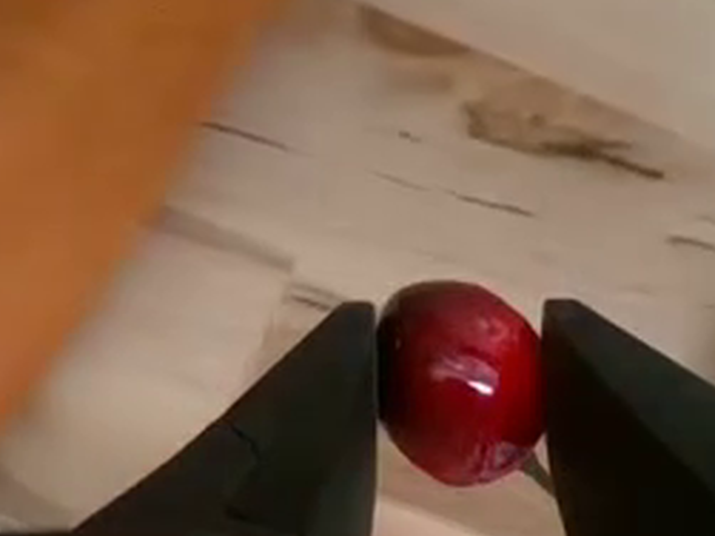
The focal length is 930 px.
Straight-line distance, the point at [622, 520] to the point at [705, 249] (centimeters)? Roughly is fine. 7 cm
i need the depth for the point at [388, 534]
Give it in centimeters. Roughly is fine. 18 cm
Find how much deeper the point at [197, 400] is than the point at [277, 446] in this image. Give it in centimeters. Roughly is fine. 10 cm
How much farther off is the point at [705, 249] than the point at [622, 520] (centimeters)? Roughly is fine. 6 cm
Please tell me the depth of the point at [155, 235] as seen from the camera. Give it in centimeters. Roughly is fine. 16 cm
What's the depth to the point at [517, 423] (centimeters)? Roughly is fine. 10 cm
